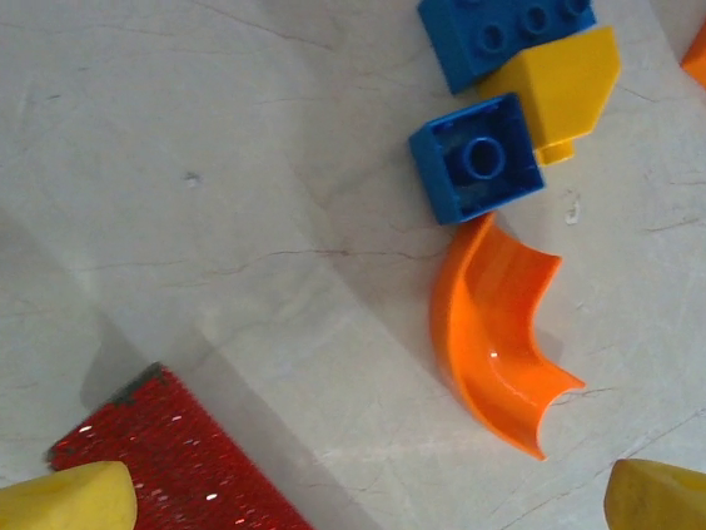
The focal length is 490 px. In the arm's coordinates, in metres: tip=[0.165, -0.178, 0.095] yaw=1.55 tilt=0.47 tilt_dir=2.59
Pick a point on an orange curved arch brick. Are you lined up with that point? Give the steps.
Orange curved arch brick: at (497, 333)
Where the gripper would land: (309, 393)
Offset right in the image ~ 0.062 m
Offset up in the image ~ 0.020 m
Image right, in the arm's axes = (cos(yaw), sin(yaw)) = (cos(1.55), sin(1.55)) = (0.021, 1.000)
Image up, in the arm's axes = (-sin(yaw), cos(yaw)) = (-1.000, 0.021)
Move = offset right * image right + offset up * image up = 0.062 * (0.021, 1.000) + 0.020 * (-1.000, 0.021) = (-0.019, 0.062) m
New position = tip + move = (0.165, -0.178) + (-0.019, 0.062) = (0.146, -0.116) m
Length of the move = sqrt((-0.019)**2 + 0.062**2) = 0.065 m
Lined up (within 0.02 m)? 0.065 >= 0.02, so no
